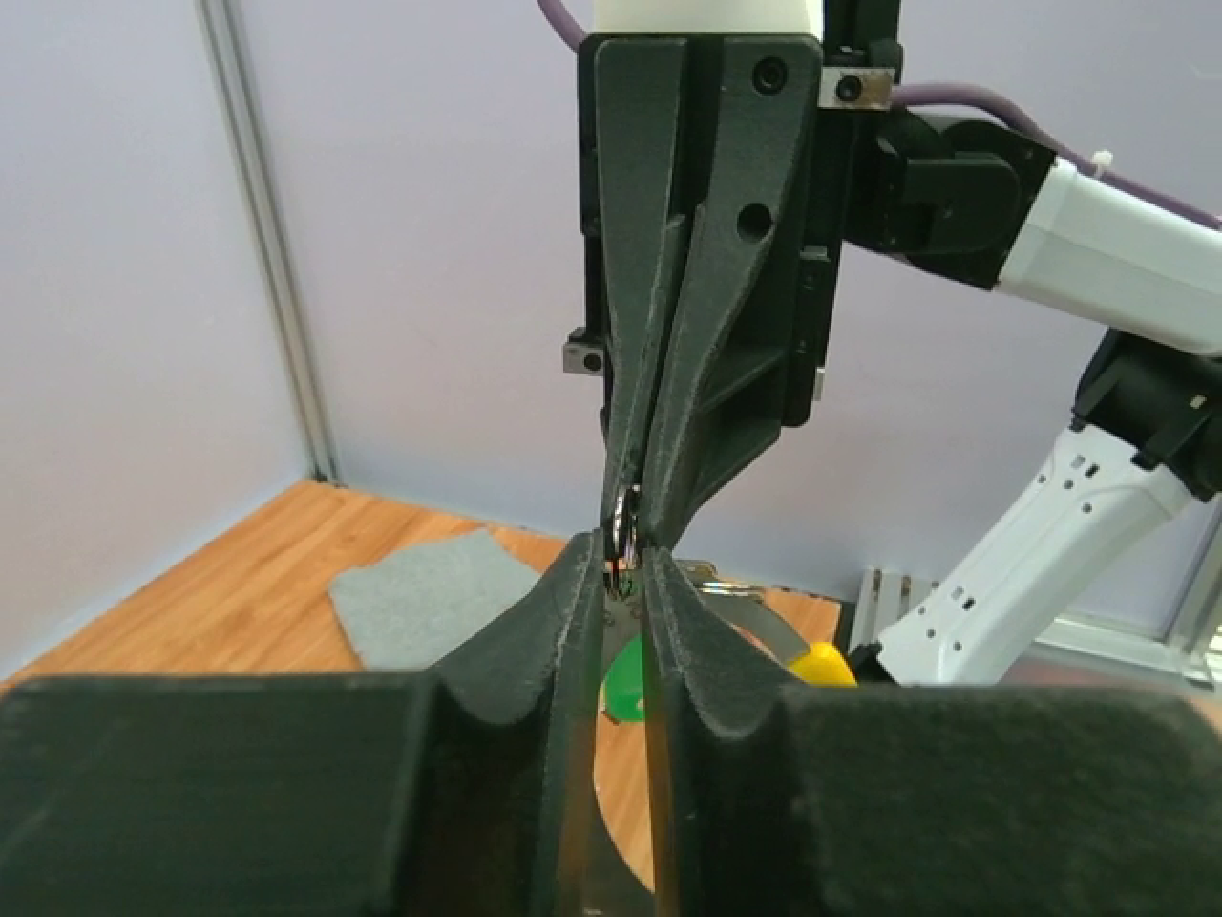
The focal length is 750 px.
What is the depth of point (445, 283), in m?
0.837
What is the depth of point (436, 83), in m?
0.733
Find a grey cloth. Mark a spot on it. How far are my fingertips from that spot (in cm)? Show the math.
Where the fingertips would meet: at (619, 558), depth ≈ 14.9 cm
Grey cloth: at (413, 606), depth ≈ 73.8 cm
Forward = object depth - fingertip depth = 73.8 - 14.9 = 58.9 cm
Right of the fingertips ≈ -20.7 cm
Down from the fingertips ≈ 12.1 cm
Straight-line distance = √(forward² + right² + down²) = √(58.9² + (-20.7)² + 12.1²) = 63.6 cm
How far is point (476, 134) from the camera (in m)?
0.743
